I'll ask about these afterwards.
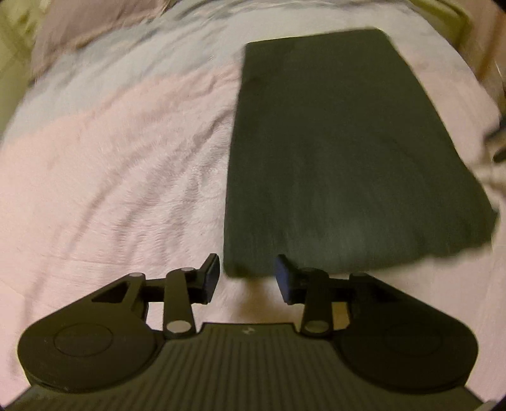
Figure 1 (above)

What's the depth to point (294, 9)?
37.9 centimetres

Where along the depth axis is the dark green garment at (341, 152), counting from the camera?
20.0 centimetres

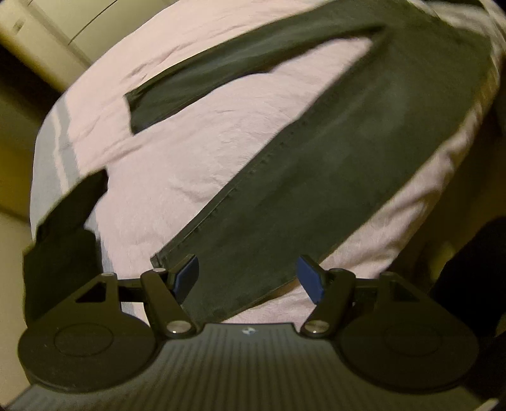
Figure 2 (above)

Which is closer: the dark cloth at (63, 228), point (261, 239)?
point (261, 239)

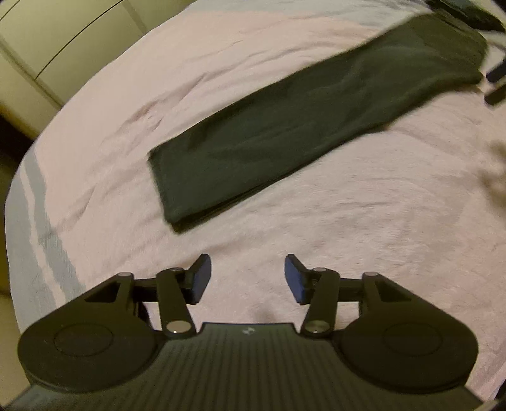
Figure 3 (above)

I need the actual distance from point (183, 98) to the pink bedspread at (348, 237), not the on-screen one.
40.0 centimetres

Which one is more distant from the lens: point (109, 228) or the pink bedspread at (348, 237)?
point (109, 228)

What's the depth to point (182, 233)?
32.5 centimetres

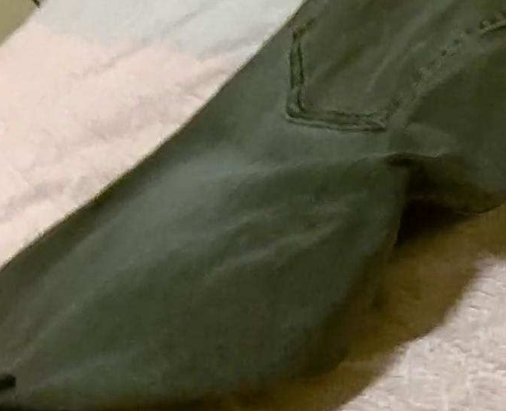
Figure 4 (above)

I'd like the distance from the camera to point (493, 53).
20.7 centimetres

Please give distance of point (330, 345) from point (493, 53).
13.2 centimetres

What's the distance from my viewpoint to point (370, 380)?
18.9 centimetres

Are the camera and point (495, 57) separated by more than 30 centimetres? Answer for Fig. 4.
no

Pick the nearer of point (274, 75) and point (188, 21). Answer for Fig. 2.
point (274, 75)

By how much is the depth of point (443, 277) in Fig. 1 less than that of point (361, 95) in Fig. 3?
15.9 centimetres

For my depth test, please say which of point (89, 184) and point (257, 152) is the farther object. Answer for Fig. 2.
point (89, 184)

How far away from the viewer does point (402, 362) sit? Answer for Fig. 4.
18.6 centimetres

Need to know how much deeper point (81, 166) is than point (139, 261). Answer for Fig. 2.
17.3 centimetres

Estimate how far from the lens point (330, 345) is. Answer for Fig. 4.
19.5 centimetres

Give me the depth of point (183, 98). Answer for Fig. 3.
43.0 centimetres

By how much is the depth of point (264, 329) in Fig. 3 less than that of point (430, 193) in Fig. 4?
14.2 centimetres

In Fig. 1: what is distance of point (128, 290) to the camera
7.9 centimetres

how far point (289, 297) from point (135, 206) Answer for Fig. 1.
22.7 centimetres

